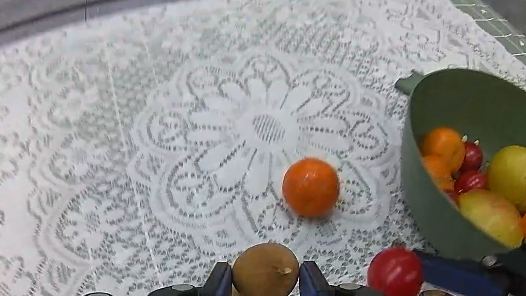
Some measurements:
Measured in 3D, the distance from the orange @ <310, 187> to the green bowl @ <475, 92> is 19cm.
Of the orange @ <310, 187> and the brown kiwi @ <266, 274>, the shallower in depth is the brown kiwi.
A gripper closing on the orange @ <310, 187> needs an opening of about 4cm.
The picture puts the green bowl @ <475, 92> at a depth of 33cm.
